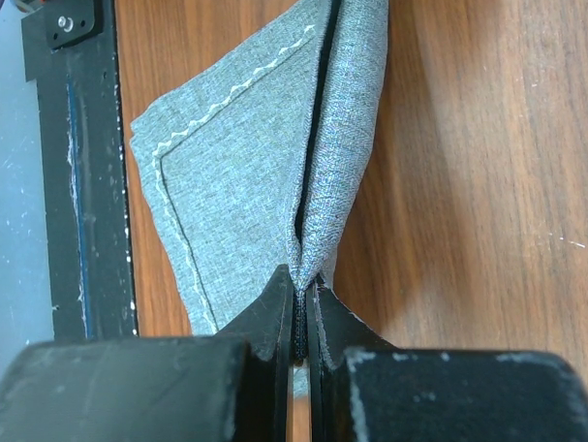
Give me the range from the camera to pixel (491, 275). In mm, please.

212 millimeters

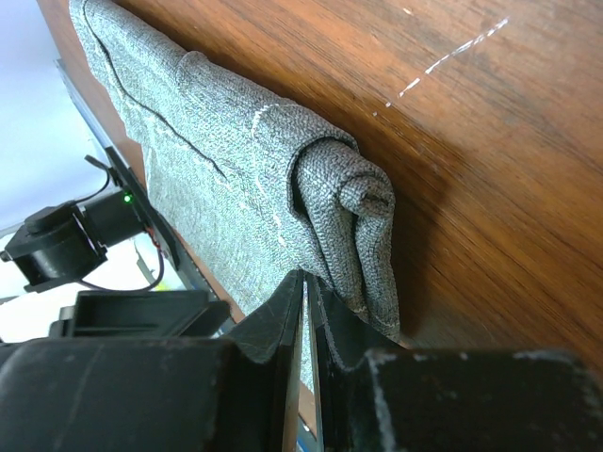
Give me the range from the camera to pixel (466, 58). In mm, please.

68 millimeters

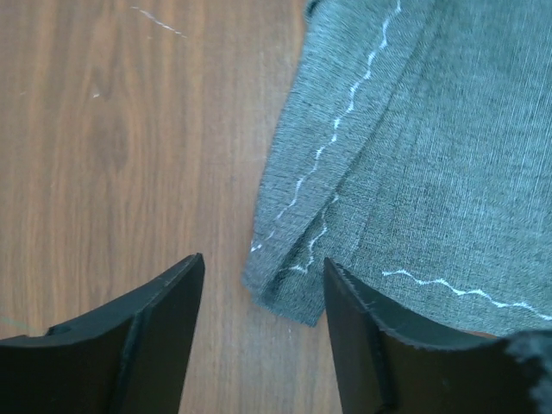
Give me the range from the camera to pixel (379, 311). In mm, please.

87 millimeters

